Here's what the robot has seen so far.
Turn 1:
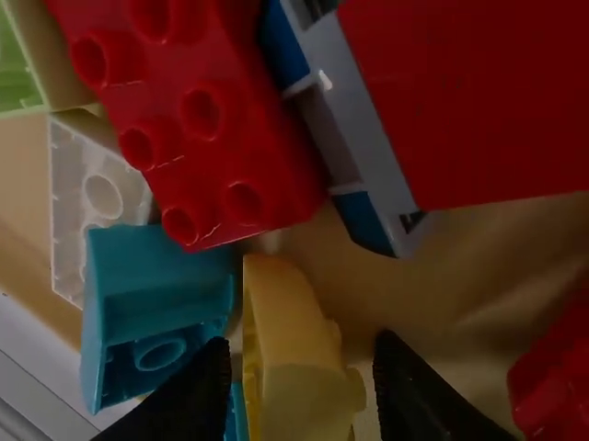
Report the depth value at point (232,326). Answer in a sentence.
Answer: The distance between the camera and point (232,326) comes out to 0.11 m.
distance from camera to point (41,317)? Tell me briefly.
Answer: The camera is separated from point (41,317) by 0.14 m.
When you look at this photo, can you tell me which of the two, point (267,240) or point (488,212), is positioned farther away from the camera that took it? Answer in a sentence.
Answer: Between point (267,240) and point (488,212), the more distant from the lens is point (267,240).
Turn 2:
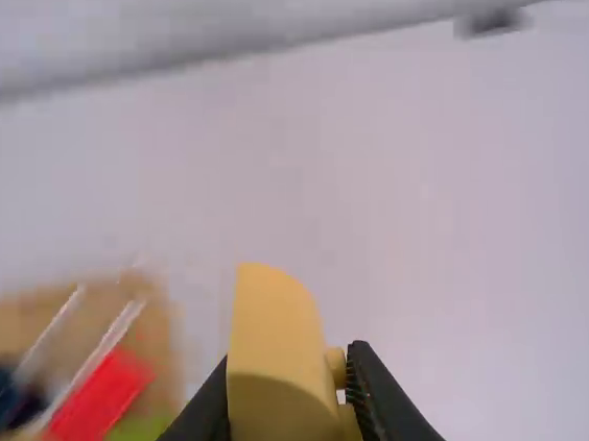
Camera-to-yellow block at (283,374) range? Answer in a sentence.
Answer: In camera coordinates, the yellow block at (283,374) has a depth of 0.07 m.
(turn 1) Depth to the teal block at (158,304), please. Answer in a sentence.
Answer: The teal block at (158,304) is at a depth of 0.08 m.
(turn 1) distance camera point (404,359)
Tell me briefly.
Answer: By my estimate, point (404,359) is 0.08 m from the camera.
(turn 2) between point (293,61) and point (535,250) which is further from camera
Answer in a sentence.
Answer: From the camera's viewpoint, the farther of point (293,61) and point (535,250) is point (293,61).
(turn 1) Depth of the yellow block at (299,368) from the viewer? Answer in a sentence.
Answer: Along the camera's viewing axis, the yellow block at (299,368) is 0.07 m out.
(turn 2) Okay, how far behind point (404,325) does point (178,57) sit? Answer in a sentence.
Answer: The depth of point (178,57) exceeds that of point (404,325) by 0.11 m.
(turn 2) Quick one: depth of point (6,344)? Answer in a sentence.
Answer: The distance between the camera and point (6,344) comes out to 0.28 m.
